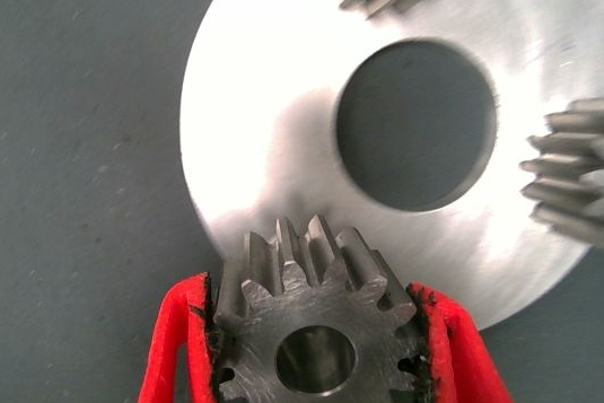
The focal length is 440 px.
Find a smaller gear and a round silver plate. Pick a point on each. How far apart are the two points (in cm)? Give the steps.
Smaller gear: pixel (314, 357), depth ≈ 8.5 cm
Round silver plate: pixel (267, 137), depth ≈ 13.0 cm
Offset in the image plane ≈ 4.8 cm
Depth offset = 13.0 - 8.5 = 4.5 cm
Distance = √(offset in the image plane² + depth offset²) = √(4.8² + 4.5²) = 6.6 cm
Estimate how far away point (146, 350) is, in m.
0.145
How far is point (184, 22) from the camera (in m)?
0.129
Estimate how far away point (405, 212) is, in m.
0.137
